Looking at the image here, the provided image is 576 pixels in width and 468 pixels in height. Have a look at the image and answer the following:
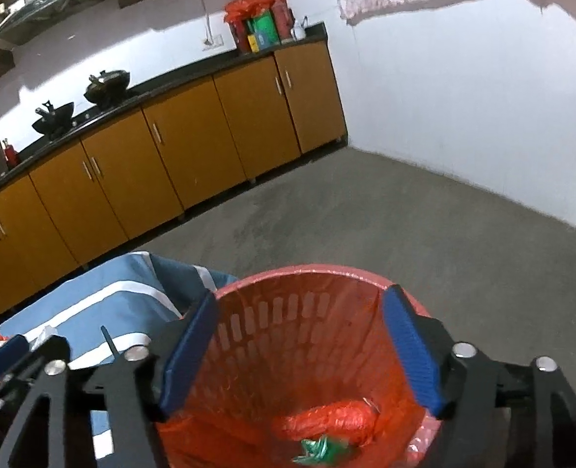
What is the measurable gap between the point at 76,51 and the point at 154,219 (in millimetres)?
1348

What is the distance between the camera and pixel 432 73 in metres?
1.092

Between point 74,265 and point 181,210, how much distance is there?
77.6 centimetres

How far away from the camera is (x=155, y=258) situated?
1.829ft

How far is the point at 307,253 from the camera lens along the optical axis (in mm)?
1198

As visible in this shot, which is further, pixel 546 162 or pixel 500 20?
pixel 546 162

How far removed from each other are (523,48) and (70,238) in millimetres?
2310

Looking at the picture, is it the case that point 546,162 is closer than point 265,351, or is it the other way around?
point 265,351

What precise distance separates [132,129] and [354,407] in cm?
157.2

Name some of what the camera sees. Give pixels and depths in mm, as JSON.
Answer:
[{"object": "green scrap", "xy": [322, 448], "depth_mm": 318}]

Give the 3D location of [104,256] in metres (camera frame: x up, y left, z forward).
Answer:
(-0.153, 1.119, 1.608)

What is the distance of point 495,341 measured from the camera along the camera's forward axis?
0.621 meters

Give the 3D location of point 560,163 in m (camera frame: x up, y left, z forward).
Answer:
(0.234, -0.981, 0.740)

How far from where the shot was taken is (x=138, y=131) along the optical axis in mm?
1395

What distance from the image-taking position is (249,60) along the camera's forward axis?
1496mm

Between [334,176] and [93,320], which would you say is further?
[334,176]

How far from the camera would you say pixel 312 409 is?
0.400 m

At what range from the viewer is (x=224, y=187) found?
69.09 inches
